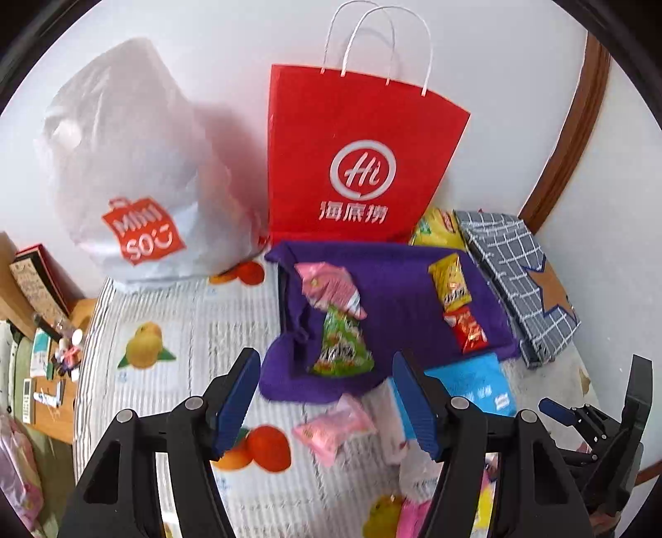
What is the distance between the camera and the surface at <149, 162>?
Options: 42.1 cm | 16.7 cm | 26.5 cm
16.7 cm
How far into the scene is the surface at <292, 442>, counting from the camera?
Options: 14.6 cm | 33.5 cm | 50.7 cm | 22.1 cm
22.1 cm
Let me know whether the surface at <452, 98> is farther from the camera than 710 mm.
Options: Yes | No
No
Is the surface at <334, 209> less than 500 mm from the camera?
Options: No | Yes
Yes
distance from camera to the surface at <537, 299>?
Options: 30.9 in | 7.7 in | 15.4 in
15.4 in
